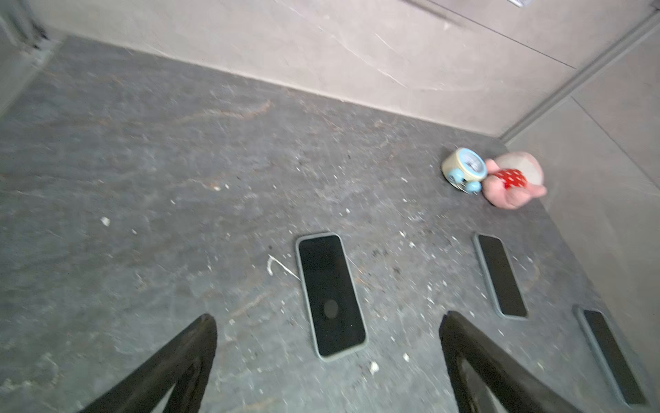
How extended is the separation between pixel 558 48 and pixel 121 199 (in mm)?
932

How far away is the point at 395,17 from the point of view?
1.533ft

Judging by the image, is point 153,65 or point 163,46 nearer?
point 153,65

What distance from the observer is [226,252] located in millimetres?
307

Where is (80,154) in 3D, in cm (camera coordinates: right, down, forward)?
(-32.8, -5.1, 30.4)

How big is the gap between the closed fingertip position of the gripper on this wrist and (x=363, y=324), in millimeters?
249

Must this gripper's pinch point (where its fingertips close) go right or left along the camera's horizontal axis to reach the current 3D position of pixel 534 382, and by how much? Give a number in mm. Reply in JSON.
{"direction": "right", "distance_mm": 53}

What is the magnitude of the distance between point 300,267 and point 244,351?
10.9cm

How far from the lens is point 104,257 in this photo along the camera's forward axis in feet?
0.854

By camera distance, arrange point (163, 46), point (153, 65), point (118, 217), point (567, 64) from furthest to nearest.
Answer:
point (567, 64) → point (163, 46) → point (153, 65) → point (118, 217)

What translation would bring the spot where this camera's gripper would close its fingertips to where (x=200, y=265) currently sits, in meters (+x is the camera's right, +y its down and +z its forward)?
(-0.161, 0.031, 0.195)

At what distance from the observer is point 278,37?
0.470 meters

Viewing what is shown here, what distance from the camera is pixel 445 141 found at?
0.632 metres

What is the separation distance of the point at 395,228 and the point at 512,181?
33.1cm

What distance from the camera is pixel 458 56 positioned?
549mm

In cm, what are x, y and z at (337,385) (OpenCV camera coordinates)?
(1.0, 21.2, 27.8)

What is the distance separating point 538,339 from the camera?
0.413 metres

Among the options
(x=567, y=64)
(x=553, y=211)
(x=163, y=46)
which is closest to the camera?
(x=163, y=46)

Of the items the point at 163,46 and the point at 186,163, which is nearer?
the point at 186,163

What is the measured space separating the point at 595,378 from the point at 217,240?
0.684 meters

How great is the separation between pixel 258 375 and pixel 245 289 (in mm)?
88

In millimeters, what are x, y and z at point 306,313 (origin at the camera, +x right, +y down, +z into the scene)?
(-31, 144, 304)

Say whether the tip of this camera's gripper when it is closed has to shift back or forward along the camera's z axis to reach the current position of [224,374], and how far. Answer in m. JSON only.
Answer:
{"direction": "forward", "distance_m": 0.154}

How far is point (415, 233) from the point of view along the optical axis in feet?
1.429

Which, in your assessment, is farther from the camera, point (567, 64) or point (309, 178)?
point (567, 64)

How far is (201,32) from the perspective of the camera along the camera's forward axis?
0.447 meters

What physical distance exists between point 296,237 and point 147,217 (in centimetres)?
19.3
